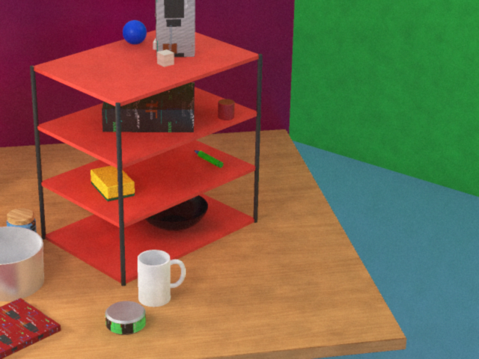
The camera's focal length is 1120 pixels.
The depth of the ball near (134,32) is 2.62 m.
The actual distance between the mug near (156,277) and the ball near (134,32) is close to 0.59 m.
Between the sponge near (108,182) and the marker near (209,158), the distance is 0.29 m.
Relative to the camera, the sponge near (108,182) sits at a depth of 2.56 m.
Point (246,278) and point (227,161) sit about 0.34 m from each other.
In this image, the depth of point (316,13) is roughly 4.63 m.
